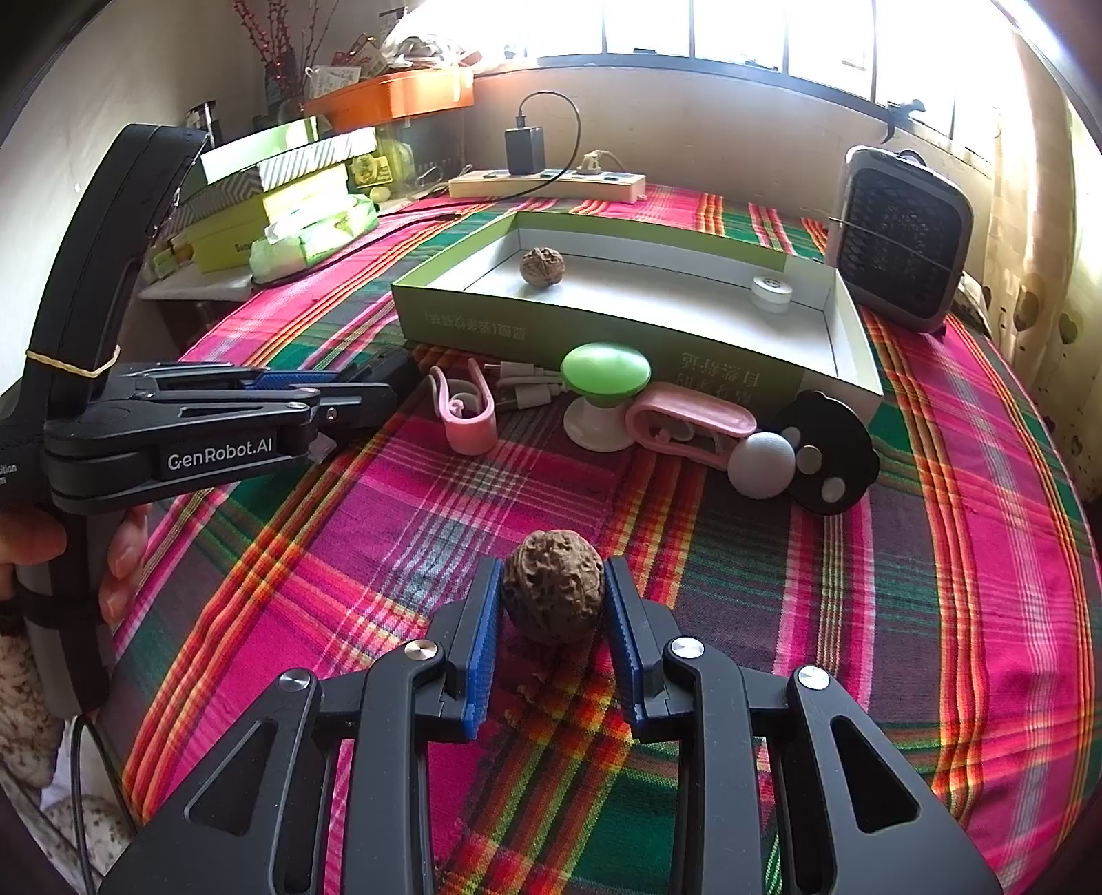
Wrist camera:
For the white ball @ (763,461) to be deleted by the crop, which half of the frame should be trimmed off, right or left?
Right.
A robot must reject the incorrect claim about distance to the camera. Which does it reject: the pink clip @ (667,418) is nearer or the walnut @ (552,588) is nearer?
The pink clip is nearer.
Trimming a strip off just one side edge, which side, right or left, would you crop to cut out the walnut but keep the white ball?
Left.
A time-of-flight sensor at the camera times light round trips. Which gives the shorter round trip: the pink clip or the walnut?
The walnut.
